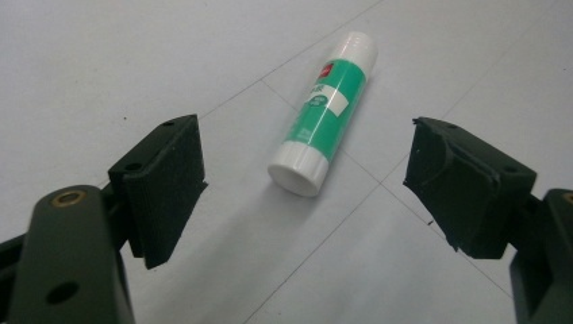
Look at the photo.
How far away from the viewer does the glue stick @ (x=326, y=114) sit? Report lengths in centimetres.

Its depth is about 13.7 cm.

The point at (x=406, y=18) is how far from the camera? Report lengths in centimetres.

Somewhere near 20.9 cm.

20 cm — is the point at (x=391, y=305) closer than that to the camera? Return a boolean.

true

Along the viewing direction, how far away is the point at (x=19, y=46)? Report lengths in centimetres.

It's about 18.2 cm away.

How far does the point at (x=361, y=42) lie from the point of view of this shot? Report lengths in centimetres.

Depth: 16.1 cm.

